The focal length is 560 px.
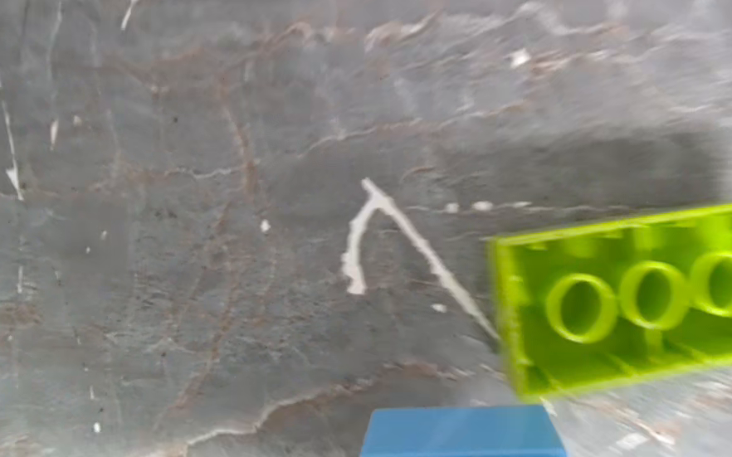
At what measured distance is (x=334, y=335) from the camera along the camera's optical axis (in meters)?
0.13

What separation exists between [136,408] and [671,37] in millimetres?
152

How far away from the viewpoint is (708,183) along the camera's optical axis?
5.03 inches

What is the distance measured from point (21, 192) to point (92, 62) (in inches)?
1.22

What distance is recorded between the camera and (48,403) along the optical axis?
139 mm

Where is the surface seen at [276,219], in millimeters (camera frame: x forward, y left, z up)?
(135, 19, 2)

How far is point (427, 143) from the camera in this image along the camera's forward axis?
132 millimetres

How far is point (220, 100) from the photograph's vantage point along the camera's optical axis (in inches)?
5.34

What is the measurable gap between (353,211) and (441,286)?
2.7 centimetres

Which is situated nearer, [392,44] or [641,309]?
[641,309]

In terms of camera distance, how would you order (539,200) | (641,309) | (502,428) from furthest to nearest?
(539,200), (641,309), (502,428)

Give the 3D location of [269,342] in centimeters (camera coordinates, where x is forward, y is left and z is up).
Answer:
(13.5, 2.1, -2.5)

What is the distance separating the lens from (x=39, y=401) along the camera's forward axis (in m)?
0.14

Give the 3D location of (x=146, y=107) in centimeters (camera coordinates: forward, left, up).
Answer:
(13.7, 4.7, 2.5)

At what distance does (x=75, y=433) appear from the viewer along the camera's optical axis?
13.8 centimetres

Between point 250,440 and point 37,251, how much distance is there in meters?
0.06

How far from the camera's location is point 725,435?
0.13 m

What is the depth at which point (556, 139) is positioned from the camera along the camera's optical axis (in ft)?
0.43

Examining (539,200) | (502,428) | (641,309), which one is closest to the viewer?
(502,428)

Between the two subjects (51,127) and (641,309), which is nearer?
(641,309)

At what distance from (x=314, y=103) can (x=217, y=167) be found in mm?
26

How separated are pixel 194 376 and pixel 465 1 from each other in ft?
0.34

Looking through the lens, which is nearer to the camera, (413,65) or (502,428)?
(502,428)
